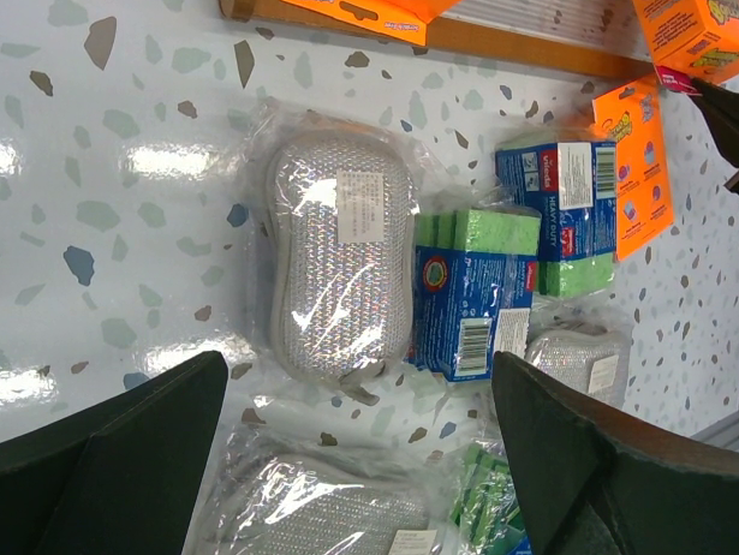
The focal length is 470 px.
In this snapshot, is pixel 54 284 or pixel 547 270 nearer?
pixel 54 284

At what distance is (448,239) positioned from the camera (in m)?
0.31

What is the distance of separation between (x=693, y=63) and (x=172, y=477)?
47.4cm

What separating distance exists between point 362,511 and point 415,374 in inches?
4.18

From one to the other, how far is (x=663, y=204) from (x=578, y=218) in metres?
0.17

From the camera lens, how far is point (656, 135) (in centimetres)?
43.9

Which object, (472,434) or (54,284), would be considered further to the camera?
(472,434)

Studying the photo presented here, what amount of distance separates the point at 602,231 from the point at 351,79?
229mm

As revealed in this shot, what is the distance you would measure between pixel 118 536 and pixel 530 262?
0.990 ft

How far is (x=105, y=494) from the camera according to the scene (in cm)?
8.3

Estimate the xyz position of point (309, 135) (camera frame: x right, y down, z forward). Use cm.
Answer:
(-3.3, -7.8, 26.0)

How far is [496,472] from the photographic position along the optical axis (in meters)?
0.37

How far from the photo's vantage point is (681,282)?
578 millimetres

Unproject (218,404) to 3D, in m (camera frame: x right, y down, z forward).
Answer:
(-0.046, 0.038, 0.142)

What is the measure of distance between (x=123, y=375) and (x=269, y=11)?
22.1cm

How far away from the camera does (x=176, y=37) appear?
0.26 meters

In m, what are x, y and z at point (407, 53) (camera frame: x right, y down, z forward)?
(0.028, -0.162, 0.338)

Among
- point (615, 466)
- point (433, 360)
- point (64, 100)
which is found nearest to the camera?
point (615, 466)

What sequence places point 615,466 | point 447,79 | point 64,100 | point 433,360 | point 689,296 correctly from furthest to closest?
point 689,296 > point 447,79 > point 433,360 > point 64,100 > point 615,466

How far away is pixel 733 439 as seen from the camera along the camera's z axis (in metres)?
0.71

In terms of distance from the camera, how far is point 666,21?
0.37m

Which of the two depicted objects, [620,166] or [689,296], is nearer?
[620,166]

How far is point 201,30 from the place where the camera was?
0.879 feet
